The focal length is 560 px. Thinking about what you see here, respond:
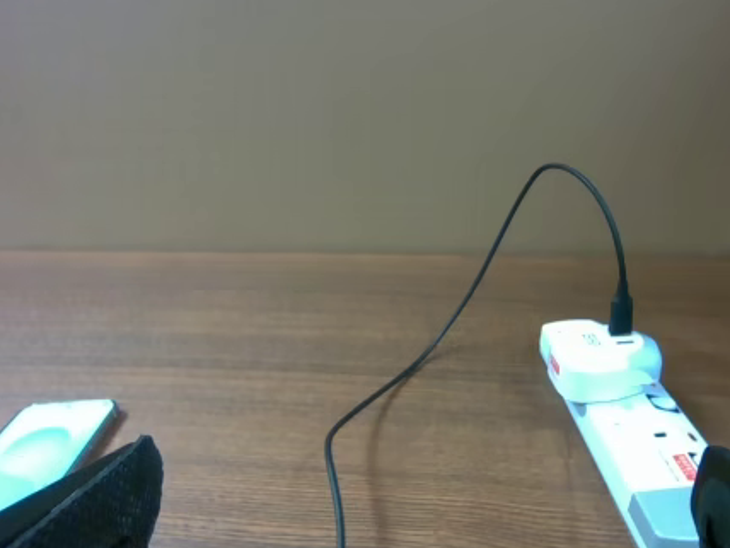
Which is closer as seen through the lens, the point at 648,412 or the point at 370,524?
the point at 370,524

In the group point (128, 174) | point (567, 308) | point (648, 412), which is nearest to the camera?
point (648, 412)

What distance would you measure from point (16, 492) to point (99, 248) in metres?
0.428

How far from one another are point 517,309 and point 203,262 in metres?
0.371

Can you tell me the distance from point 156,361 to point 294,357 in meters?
0.116

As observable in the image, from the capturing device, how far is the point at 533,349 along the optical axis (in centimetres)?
45.5

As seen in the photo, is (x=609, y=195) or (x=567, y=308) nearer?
(x=567, y=308)

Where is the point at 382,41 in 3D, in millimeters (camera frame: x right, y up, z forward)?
(19, 235, 558)

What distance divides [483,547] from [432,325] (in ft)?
0.765

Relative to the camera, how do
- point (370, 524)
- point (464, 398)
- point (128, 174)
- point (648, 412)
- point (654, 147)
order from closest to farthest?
point (370, 524)
point (648, 412)
point (464, 398)
point (654, 147)
point (128, 174)

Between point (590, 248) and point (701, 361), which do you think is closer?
point (701, 361)

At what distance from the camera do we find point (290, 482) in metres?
0.347

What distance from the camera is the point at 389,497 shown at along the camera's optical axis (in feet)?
1.076

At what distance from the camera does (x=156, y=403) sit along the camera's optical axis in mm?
432

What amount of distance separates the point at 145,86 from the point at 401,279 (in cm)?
34.6

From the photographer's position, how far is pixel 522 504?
1.027ft

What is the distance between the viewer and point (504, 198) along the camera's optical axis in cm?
61.0

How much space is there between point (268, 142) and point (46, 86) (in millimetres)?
249

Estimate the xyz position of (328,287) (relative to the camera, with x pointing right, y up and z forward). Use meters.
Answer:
(-0.036, -0.014, 0.587)

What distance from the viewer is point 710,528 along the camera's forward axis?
8.4 centimetres

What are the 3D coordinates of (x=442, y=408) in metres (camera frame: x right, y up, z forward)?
(0.057, -0.097, 0.395)

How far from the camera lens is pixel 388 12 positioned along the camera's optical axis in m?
0.544

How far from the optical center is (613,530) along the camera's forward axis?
0.951ft
